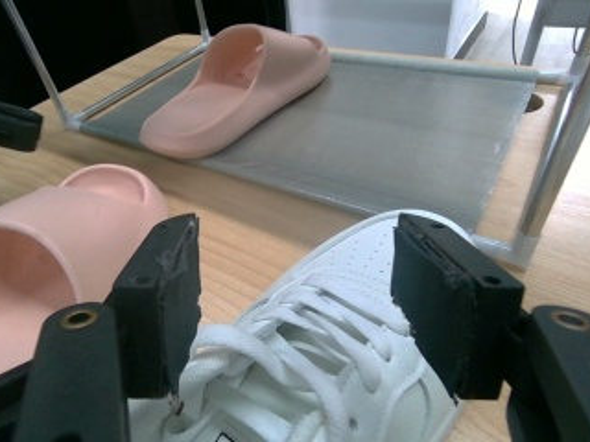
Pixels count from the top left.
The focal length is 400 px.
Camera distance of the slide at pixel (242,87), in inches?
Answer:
16
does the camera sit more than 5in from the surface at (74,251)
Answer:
Yes
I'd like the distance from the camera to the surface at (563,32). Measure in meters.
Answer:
1.76
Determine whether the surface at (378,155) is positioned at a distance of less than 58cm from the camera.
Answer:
Yes
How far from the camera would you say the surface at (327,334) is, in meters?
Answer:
0.14
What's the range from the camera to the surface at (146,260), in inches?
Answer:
3
